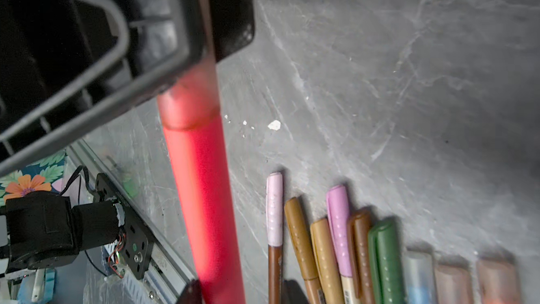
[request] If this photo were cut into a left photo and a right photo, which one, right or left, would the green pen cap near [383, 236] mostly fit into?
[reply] right
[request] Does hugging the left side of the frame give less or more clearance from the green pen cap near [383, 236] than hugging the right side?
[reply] more
